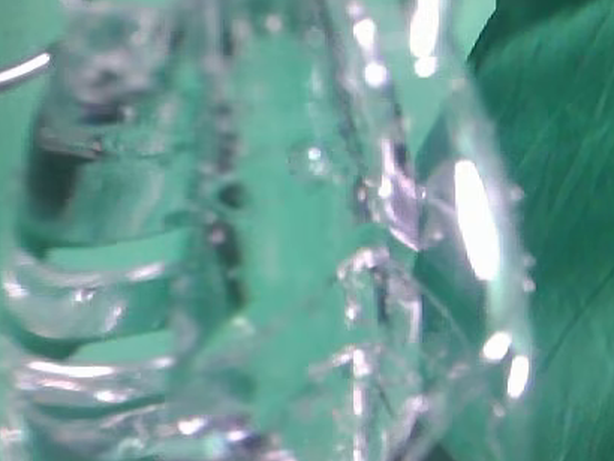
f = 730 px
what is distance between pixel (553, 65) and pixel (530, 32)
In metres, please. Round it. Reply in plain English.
The direct distance between pixel (553, 65) and pixel (530, 32) works out to 0.03 metres.
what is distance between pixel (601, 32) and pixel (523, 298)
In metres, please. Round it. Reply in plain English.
The direct distance between pixel (601, 32) and pixel (523, 298) works out to 0.20 metres.
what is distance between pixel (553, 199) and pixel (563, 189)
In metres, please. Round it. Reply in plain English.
The direct distance between pixel (553, 199) and pixel (563, 189) works out to 0.01 metres.
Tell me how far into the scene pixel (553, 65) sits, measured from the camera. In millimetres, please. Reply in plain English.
Looking through the camera, pixel (553, 65) is about 500 millimetres away.
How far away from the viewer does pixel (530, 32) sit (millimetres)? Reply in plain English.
In this image, the depth of pixel (530, 32) is roughly 512 millimetres.
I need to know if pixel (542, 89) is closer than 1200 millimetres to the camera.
yep
